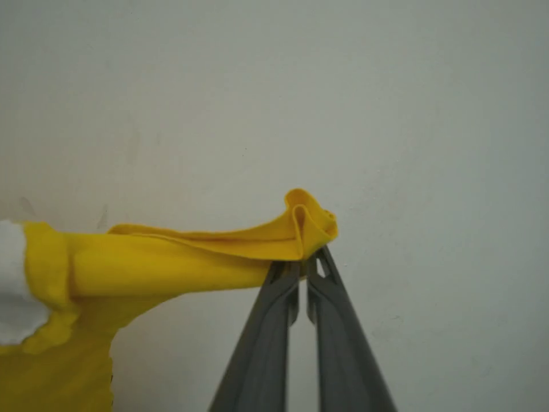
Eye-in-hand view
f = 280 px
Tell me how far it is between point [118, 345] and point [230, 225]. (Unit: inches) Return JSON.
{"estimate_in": 7.2}
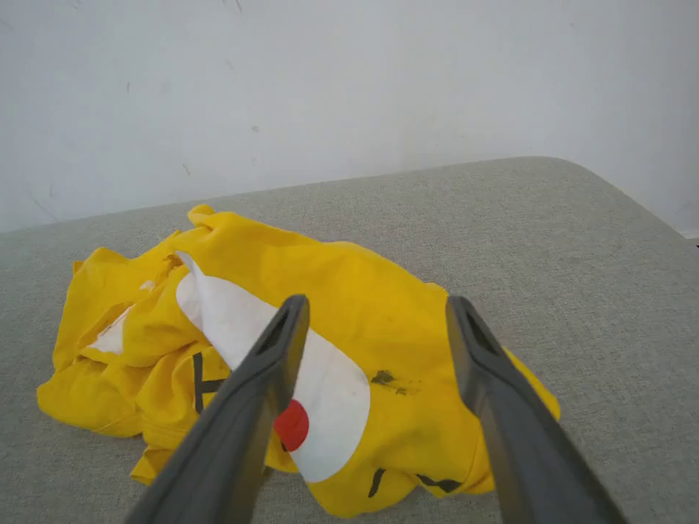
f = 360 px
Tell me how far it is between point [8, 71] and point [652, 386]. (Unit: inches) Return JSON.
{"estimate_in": 30.6}
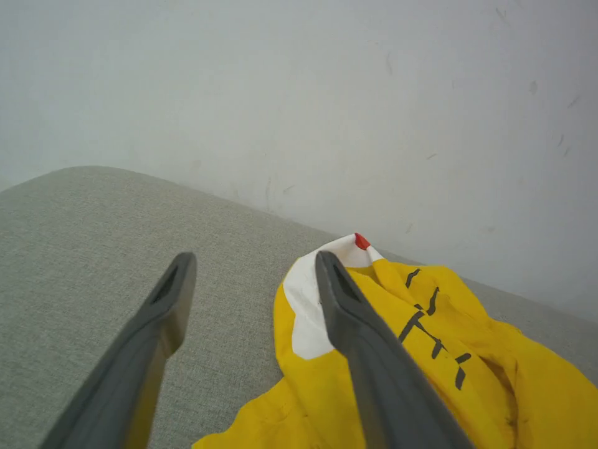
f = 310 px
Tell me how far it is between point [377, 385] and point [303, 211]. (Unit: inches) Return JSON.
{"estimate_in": 20.8}
